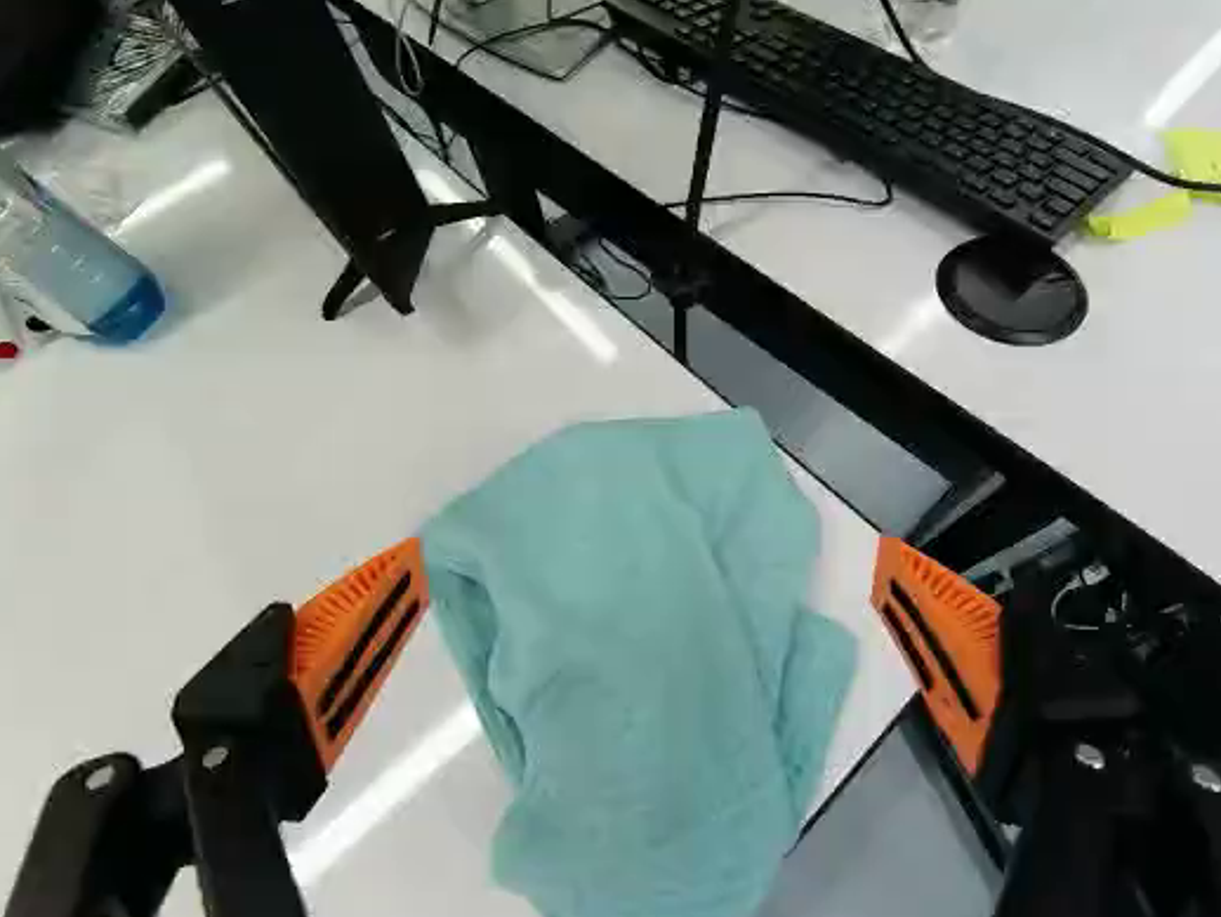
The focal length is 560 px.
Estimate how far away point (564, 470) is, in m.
0.280
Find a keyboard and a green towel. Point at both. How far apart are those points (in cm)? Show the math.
Keyboard: at (991, 163), depth ≈ 37.9 cm
Green towel: at (621, 583), depth ≈ 24.9 cm
Gap across the image ≈ 35.0 cm
Depth gap = 37.9 − 24.9 = 13.0 cm
Straight-line distance = √(gap across the image² + depth gap²) = √(35.0² + 13.0²) = 37.3 cm
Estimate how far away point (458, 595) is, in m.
0.297
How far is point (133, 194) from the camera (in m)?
0.499
